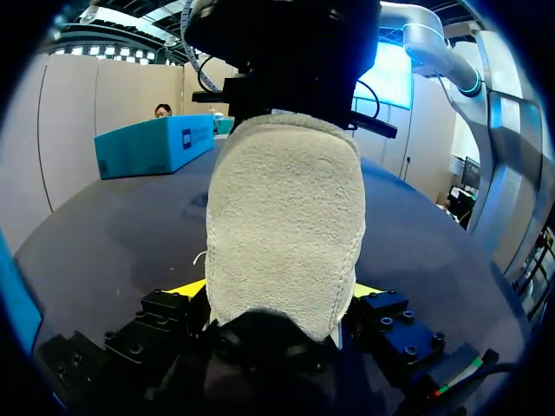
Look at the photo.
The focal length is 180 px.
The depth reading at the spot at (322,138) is 0.058 m.
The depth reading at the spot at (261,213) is 0.062 m.
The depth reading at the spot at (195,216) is 0.229 m.
